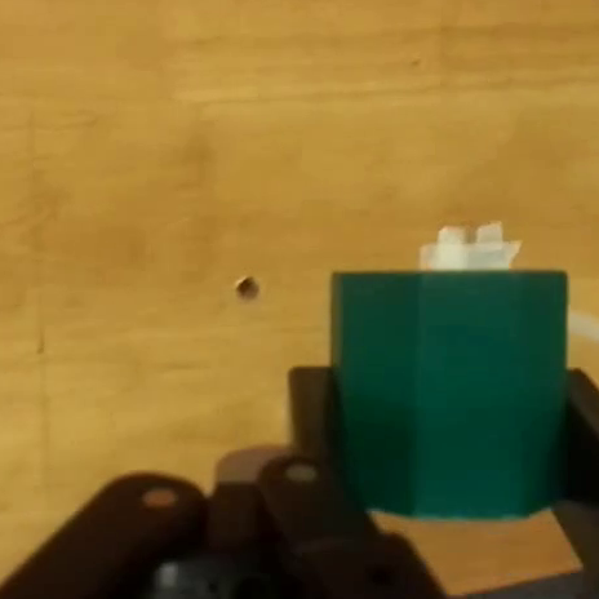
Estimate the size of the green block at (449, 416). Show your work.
Real span ≈ 3.8 cm
Endpoints: (449, 270), (449, 519)
Span in the image = 519 - 270 = 249 px
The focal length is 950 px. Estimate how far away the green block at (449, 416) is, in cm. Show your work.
Distance from the camera = focal length * real span / span in the image = 950 * 3.8 / 249 = 14.5 cm
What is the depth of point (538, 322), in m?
0.15
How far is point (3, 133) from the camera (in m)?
0.32
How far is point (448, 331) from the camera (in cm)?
14.6
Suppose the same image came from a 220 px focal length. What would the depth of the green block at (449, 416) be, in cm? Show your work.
Distance from the camera = focal length * real span / span in the image = 220 * 3.8 / 249 = 3.4 cm
